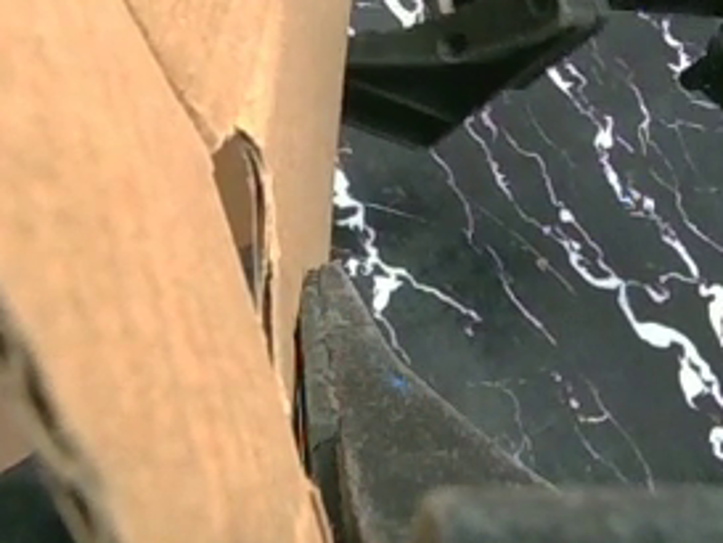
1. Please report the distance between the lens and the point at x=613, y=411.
21.0 inches
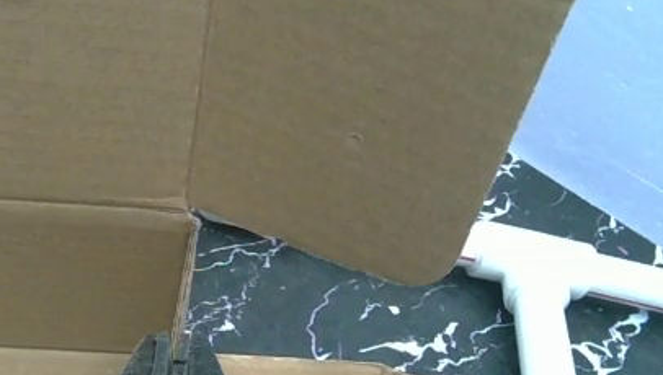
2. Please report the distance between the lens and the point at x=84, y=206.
6.0 inches
